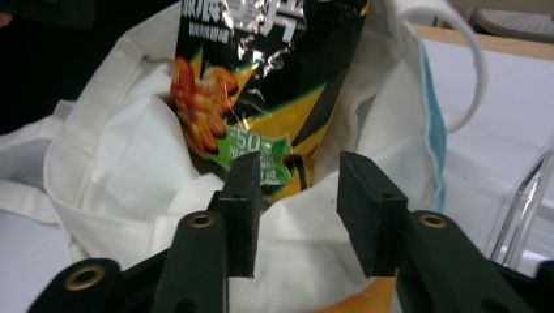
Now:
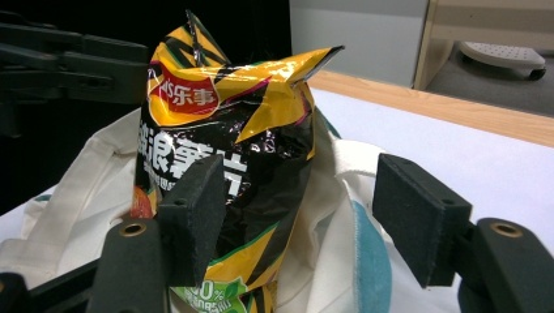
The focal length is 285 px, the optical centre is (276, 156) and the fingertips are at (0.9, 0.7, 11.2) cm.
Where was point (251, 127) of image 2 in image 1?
out of view
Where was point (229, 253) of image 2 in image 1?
[278, 105]
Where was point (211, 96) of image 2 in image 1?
out of view
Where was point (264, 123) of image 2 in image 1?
out of view
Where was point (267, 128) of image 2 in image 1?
out of view
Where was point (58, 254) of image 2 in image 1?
[94, 139]
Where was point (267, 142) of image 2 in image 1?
out of view
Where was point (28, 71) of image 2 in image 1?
out of view
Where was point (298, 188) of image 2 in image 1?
[350, 45]
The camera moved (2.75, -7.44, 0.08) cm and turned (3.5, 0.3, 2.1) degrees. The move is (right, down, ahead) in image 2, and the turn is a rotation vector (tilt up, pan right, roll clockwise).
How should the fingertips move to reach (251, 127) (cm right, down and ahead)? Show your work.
Same point in image 1: out of view, so can't triangulate
Estimated depth ≈ 15.0 cm
Right of the camera = (x − centre x) × depth / focal length = (251 − 276) × 15.0 / 285 = -1.3 cm
Down from the camera = (y − centre y) × depth / focal length = (127 − 156) × 15.0 / 285 = -1.5 cm
Offset = (right, down, depth) − fingertips = (-1.3, -1.5, 15.0) − (0.9, 0.7, 11.2) = (-2.2, -2.2, 3.8) cm
Would the fingertips close on that exact spot? no
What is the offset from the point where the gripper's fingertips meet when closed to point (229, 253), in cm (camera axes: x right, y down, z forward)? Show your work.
Same point in image 1: (278, 105)
Lens distortion: small
With the camera's turn undone = (278, 105) rotated by (-3.5, -0.3, -2.1) degrees = (275, 123)
Disparity in y = 123 − 253 = -130 px
Pixels from centre = 123 − 156 = -33 px
Depth = (focal length × move down − pixels from centre × move ahead) / disparity = (285 × (-7.44) − (-33) × 0.08) / (-130) = (-2120.4 − (-2.64)) / (-130) = -2117.76 / (-130) = 16.3 cm
Right of the camera = (x − centre x) × depth / focal length = (229 − 276) × 16.3 / 285 = -2.7 cm
Down from the camera = (y − centre y) × depth / focal length = (253 − 156) × 16.3 / 285 = 5.5 cm
Offset = (right, down, depth) − fingertips = (-2.7, 5.5, 16.3) − (0.9, 0.7, 11.2) = (-3.6, 4.8, 5.1) cm
Would the fingertips close on that exact spot? no
